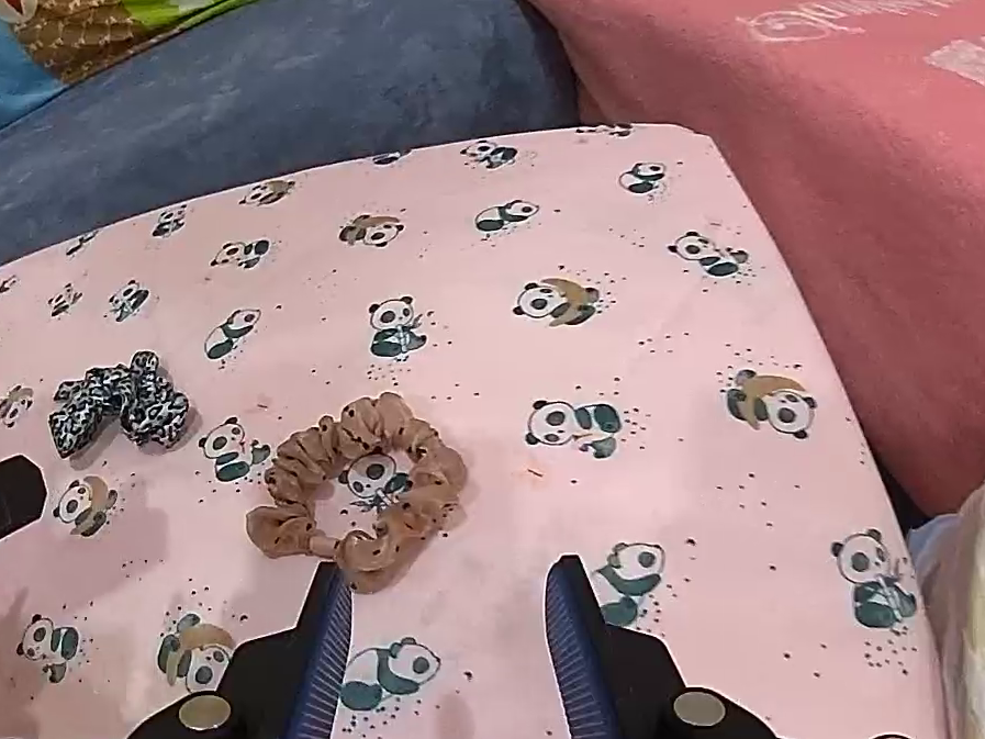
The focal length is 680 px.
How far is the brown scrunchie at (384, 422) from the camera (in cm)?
24.7
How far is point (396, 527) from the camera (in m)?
0.219
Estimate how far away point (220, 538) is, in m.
0.247
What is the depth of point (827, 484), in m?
0.209
